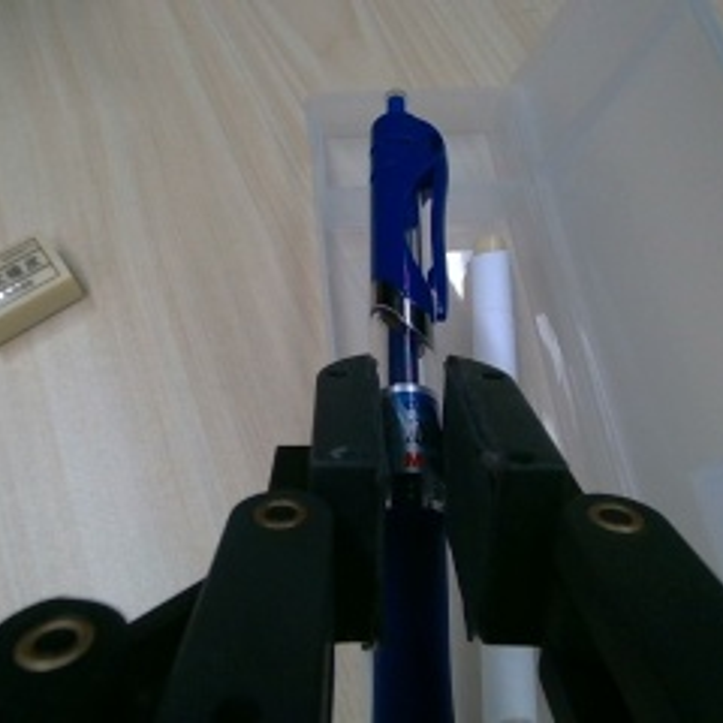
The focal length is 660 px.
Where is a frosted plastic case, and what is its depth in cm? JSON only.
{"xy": [712, 387], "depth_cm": 14.8}
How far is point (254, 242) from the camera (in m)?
0.223
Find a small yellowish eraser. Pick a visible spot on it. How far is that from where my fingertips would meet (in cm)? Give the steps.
Where the fingertips would meet: pixel (394, 399), depth ~ 11.2 cm
Small yellowish eraser: pixel (16, 287), depth ~ 19.7 cm
Forward = object depth - fingertip depth = 19.7 - 11.2 = 8.5 cm
Right of the fingertips ~ -10.7 cm
Down from the fingertips ~ -2.9 cm
Total distance = sqrt(forward**2 + right**2 + down**2) = sqrt(8.5**2 + (-10.7)**2 + (-2.9)**2) = 14.0 cm
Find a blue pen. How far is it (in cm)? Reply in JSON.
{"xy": [408, 146], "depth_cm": 11.3}
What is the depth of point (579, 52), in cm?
19.6
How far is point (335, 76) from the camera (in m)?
0.259
